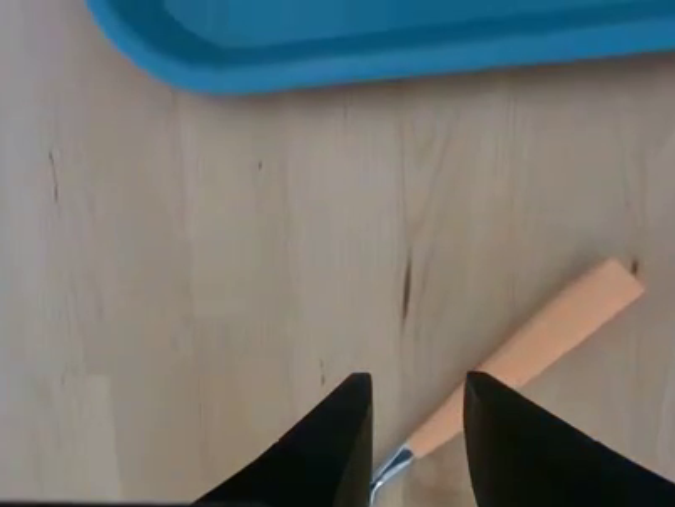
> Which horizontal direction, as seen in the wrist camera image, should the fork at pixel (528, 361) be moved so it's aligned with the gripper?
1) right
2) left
2)
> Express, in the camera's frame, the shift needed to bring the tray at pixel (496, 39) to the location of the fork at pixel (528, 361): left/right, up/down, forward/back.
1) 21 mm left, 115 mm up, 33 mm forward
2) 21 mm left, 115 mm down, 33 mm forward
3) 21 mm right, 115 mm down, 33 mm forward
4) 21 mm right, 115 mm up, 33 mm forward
3)
